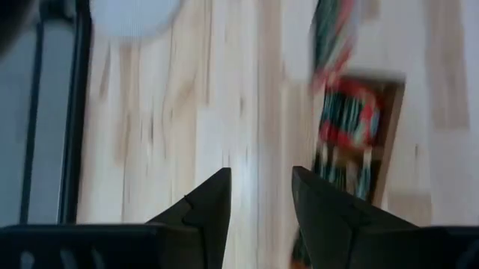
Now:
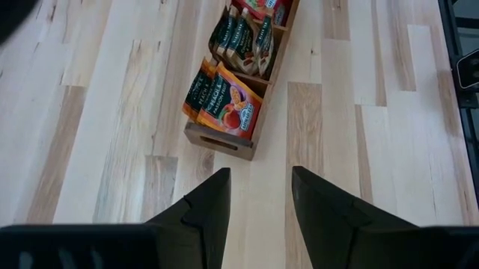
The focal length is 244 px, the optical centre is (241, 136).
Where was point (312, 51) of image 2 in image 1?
[417, 148]
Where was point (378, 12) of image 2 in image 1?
out of view
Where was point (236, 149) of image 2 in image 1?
out of view
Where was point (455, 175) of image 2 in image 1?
out of view
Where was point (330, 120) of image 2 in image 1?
hidden
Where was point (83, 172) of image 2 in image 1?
out of view
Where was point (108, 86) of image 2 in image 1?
hidden
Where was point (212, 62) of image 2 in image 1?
hidden
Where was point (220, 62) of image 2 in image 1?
hidden
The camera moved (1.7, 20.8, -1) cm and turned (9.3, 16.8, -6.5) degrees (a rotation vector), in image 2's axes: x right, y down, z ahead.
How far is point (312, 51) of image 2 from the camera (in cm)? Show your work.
Match in image 1: (417, 148)
Lens distortion: small
With the camera's turn undone = (417, 148) rotated by (-9.3, -16.8, 6.5) degrees = (324, 198)
Shift in y = 198 − 51 = 147 px
Pixels from centre = 198 − 136 = 62 px
Depth = (focal length × move down − pixels from centre × move ahead) / shift = (244 × 20.8 − 62 × (-1)) / 147 = (5075.2 − (-62)) / 147 = 5137.2 / 147 = 34.9 cm
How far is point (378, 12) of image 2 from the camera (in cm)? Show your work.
Match in image 1: out of view, so can't triangulate
Depth by eye ≈ 36.4 cm
